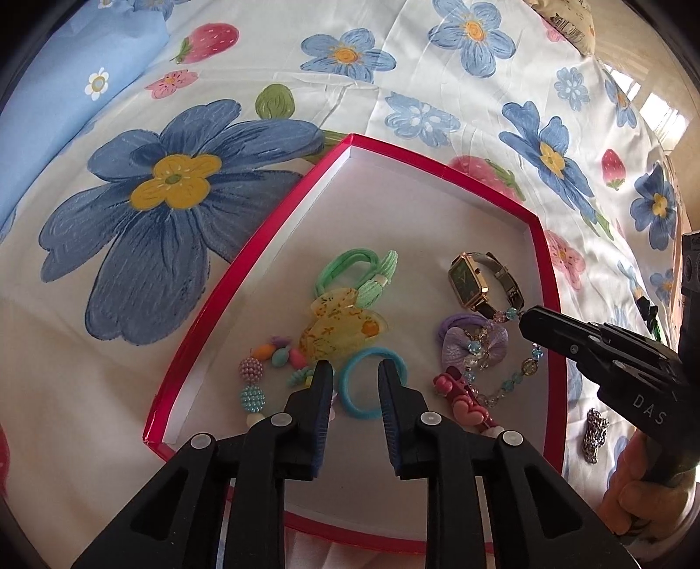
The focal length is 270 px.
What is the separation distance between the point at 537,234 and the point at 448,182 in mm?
106

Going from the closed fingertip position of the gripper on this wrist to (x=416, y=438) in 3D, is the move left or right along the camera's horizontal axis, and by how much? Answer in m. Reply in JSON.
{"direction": "right", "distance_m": 0.019}

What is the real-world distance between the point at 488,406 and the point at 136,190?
0.31 meters

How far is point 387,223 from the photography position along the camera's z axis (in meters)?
0.20

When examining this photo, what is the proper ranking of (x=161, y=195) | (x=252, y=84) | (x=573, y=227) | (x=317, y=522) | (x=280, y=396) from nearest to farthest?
1. (x=317, y=522)
2. (x=280, y=396)
3. (x=161, y=195)
4. (x=252, y=84)
5. (x=573, y=227)

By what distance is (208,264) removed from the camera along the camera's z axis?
14.8cm

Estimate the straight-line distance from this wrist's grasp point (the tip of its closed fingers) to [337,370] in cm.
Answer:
1.2

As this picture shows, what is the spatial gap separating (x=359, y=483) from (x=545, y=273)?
8.50 inches

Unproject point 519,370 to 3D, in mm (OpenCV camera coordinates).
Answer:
(116, 49, 158)

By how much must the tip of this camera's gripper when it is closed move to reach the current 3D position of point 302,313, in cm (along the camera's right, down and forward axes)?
(-2.9, -2.7, 2.2)

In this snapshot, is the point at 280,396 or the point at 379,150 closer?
the point at 280,396

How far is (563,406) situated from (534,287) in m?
0.12

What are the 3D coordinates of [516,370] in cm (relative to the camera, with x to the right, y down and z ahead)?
(11.1, 4.9, 15.8)

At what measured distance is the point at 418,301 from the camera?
0.568ft

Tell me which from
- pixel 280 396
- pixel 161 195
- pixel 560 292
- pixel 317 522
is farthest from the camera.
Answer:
pixel 560 292

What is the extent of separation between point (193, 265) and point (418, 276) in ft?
0.49

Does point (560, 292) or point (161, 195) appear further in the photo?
point (560, 292)

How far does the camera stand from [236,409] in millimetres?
116

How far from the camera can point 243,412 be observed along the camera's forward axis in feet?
0.38

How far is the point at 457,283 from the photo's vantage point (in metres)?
0.18

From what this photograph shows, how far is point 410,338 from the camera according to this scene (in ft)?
0.52

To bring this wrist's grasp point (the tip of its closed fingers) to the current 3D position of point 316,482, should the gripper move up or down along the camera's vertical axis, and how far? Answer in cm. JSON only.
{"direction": "down", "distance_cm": 5.4}

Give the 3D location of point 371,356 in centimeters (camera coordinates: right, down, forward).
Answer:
(0.9, 3.2, 14.7)

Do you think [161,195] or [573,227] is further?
[573,227]

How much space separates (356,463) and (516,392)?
11.4cm

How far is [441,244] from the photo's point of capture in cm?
20.5

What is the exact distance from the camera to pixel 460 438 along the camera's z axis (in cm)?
6.7
